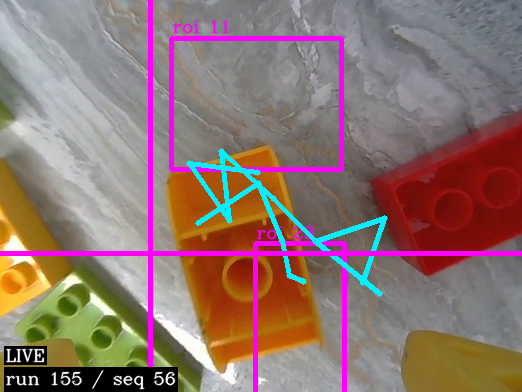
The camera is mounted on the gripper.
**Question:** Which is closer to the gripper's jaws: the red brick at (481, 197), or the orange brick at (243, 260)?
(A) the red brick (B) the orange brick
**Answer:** B

